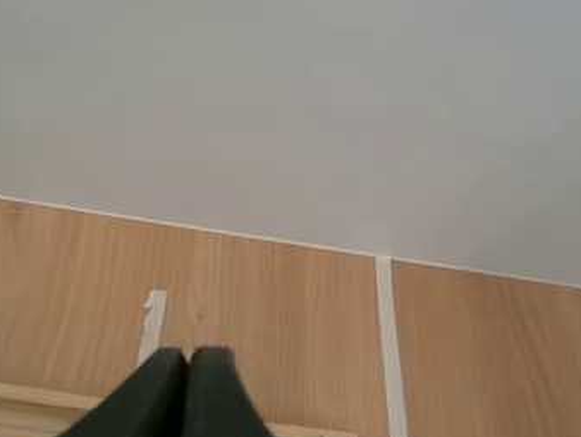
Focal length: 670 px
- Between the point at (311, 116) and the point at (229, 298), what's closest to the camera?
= point at (311, 116)
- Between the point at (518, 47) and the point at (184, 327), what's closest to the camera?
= point at (518, 47)
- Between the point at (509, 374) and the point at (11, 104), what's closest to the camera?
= point at (11, 104)
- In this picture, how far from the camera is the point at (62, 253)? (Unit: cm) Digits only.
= 45.9
